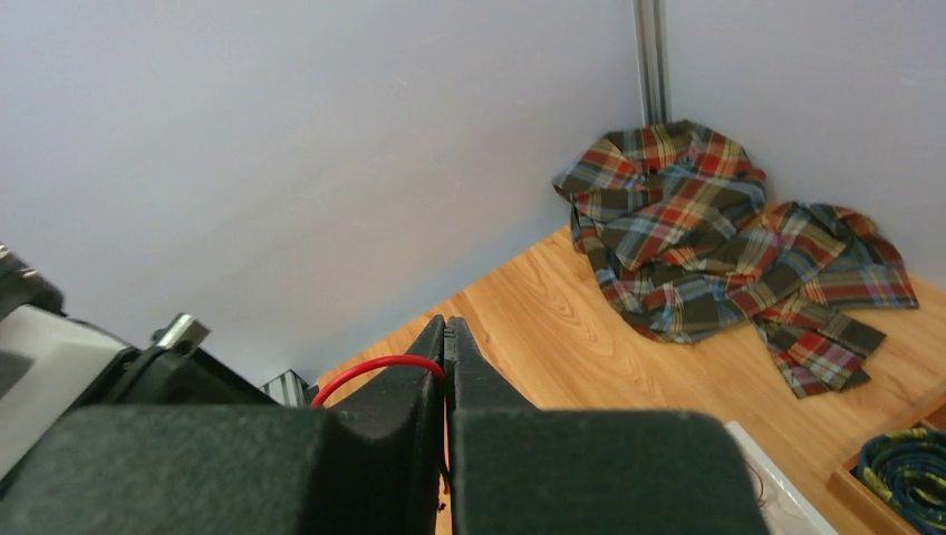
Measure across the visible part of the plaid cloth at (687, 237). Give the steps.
Physical span ~ 44.8 cm
Opposite edges: (569, 170), (877, 346)
Span in the image = sqrt((877 - 569)**2 + (346 - 170)**2) = 355 px
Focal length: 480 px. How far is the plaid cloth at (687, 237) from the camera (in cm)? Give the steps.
Depth = focal length * physical span / span in the image = 480 * 44.8 / 355 = 60.6 cm
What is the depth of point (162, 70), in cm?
49.1
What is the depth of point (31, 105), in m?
0.465
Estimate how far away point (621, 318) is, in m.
0.636
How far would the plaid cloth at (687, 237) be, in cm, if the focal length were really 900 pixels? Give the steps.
Depth = focal length * physical span / span in the image = 900 * 44.8 / 355 = 113.6 cm
